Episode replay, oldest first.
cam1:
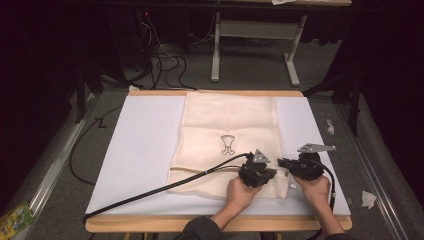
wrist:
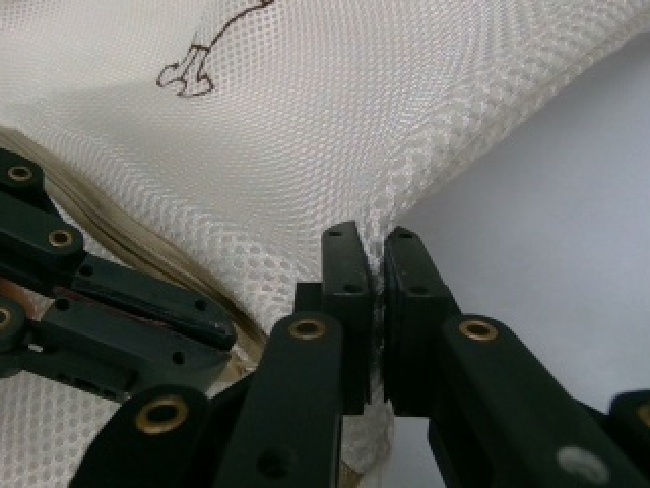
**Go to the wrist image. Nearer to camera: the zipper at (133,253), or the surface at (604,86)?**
zipper at (133,253)

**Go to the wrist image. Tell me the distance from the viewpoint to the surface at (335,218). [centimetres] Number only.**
16.0

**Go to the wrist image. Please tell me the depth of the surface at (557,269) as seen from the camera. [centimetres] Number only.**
14.7

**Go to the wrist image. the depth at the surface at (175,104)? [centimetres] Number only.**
21.9

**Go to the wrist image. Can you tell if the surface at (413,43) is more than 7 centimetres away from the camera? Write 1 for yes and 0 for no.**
1

